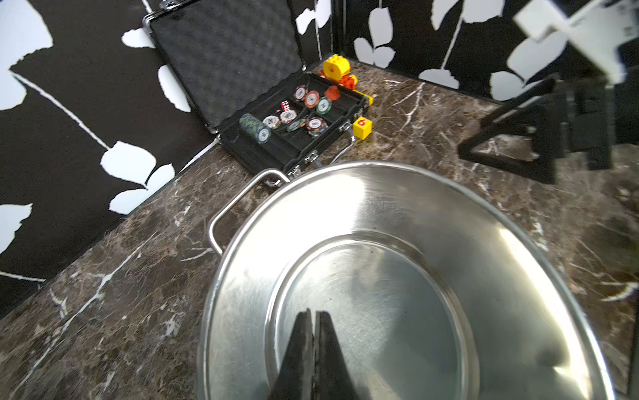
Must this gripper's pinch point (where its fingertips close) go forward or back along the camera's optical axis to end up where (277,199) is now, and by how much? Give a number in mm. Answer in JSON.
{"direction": "forward", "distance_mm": 130}

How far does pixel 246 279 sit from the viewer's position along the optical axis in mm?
225

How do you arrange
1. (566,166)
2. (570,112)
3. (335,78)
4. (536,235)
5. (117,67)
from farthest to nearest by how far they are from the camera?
(335,78) → (566,166) → (117,67) → (536,235) → (570,112)

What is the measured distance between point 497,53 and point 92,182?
0.86 m

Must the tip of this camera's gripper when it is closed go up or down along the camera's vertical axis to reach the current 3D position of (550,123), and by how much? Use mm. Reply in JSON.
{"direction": "up", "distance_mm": 101}

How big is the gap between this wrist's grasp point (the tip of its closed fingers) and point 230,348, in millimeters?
133

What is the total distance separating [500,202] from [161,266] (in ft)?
1.88

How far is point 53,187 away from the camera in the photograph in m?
0.37

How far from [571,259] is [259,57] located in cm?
63.0

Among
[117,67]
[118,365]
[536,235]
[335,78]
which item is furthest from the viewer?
[335,78]

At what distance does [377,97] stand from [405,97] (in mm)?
65

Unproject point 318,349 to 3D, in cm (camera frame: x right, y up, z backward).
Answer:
(0.1, -4.6, -7.1)

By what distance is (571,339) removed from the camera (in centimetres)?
14.9

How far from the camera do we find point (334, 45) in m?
0.72

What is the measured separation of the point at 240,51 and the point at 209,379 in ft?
1.66

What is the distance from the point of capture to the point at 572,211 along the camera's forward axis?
13.59 inches

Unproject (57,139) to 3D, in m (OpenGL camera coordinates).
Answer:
(-0.399, 0.080, -0.347)

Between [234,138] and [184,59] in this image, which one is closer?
[184,59]

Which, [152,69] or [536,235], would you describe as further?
[152,69]

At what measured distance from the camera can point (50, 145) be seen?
344 mm

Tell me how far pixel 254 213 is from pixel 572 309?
0.24 m

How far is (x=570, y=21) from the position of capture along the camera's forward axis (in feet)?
0.56

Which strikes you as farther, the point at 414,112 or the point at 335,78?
the point at 335,78

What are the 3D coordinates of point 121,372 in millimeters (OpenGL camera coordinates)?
(-261, -227, -303)

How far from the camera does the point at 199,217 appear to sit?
1.369ft

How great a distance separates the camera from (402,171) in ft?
0.73

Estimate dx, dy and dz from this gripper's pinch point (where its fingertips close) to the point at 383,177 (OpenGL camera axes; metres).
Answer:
(0.074, 0.066, -0.142)
